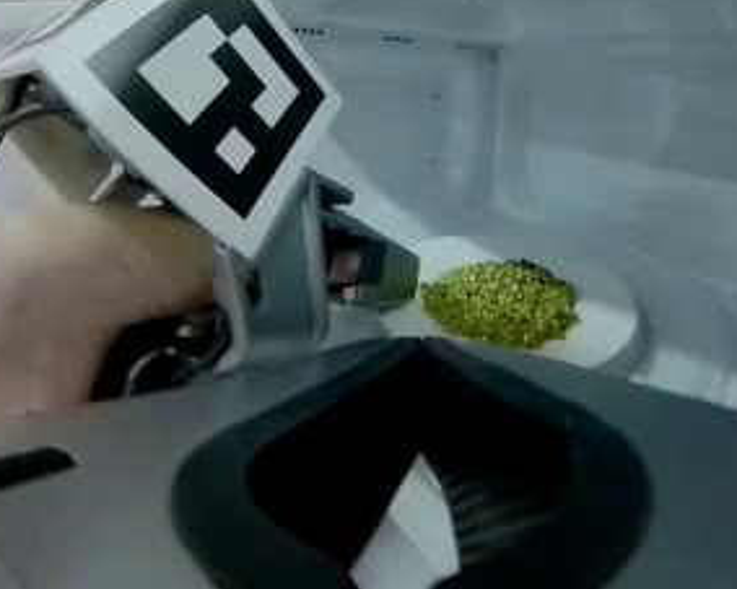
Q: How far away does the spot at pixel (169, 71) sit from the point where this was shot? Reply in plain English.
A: From the lens, the spot at pixel (169, 71) is about 0.078 m away.
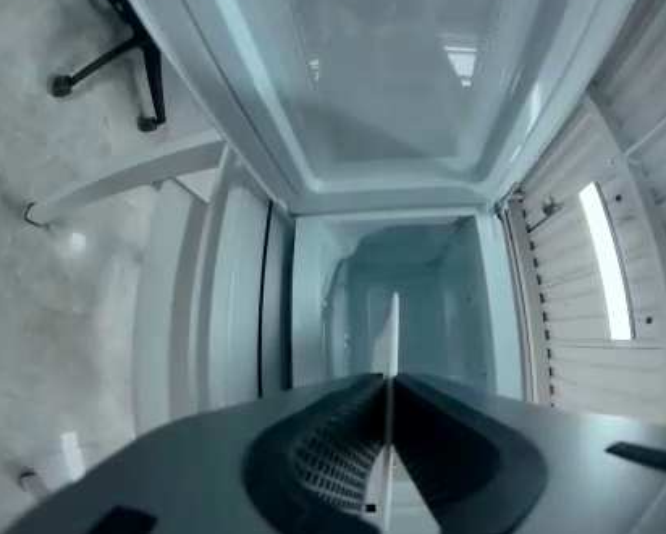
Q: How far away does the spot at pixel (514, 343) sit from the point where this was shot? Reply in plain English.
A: From the lens, the spot at pixel (514, 343) is about 0.175 m away.
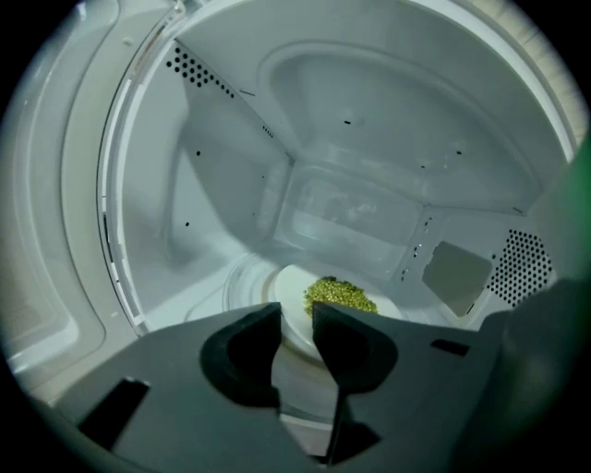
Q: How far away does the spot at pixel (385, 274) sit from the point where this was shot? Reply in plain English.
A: From the lens, the spot at pixel (385, 274) is about 0.239 m away.
